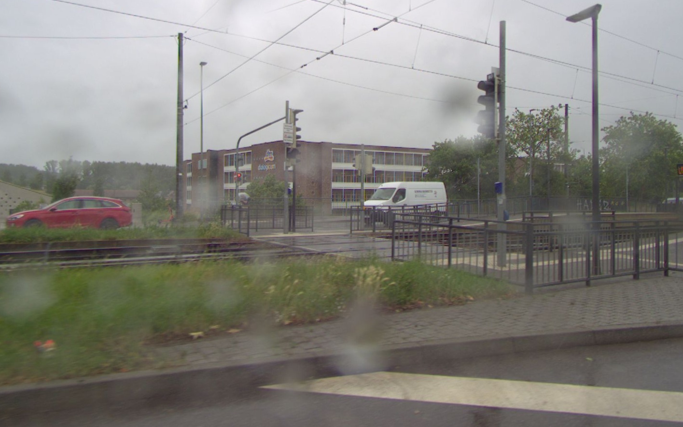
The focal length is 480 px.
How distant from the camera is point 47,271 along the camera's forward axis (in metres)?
5.63

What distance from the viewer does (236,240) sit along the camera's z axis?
1314 cm

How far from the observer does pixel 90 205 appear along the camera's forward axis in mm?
18029

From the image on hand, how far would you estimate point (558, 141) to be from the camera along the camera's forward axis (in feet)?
170

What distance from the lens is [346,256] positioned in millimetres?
8236

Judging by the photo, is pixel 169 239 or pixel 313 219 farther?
pixel 313 219

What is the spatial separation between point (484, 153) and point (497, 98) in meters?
42.3

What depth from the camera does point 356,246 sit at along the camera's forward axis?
27.9 feet

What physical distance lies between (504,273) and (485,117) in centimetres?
341

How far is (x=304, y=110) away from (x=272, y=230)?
162 inches

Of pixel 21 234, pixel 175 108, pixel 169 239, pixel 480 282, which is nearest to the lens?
pixel 480 282

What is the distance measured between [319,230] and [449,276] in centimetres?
951

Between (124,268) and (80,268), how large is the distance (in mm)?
537

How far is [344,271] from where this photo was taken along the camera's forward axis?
6.77 metres

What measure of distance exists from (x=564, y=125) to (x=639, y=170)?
16.1 meters

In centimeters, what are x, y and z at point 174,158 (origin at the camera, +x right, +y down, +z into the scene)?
(-1096, -343, 3023)

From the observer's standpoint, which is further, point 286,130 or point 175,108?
point 175,108

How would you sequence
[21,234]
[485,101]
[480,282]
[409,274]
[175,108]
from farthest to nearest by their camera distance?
[175,108]
[21,234]
[485,101]
[480,282]
[409,274]

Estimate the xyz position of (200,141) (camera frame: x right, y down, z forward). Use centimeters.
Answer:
(-943, -462, 3086)

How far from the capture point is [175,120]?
98.5 feet

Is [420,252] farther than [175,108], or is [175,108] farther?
[175,108]

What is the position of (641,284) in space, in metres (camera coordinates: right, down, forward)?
(4.44, 1.01, 7.50)

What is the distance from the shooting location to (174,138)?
99.3 feet
